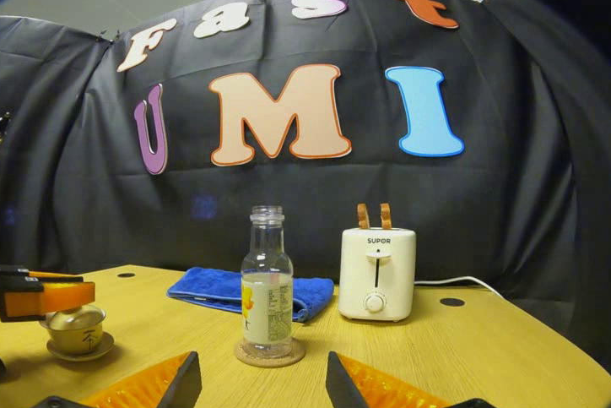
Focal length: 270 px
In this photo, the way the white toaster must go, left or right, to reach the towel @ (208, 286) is left.
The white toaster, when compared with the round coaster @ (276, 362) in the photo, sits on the right.
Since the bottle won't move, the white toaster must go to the left in the image to meet it.
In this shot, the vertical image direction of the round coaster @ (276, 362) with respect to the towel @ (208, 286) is down.
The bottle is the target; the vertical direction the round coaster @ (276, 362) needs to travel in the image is up.
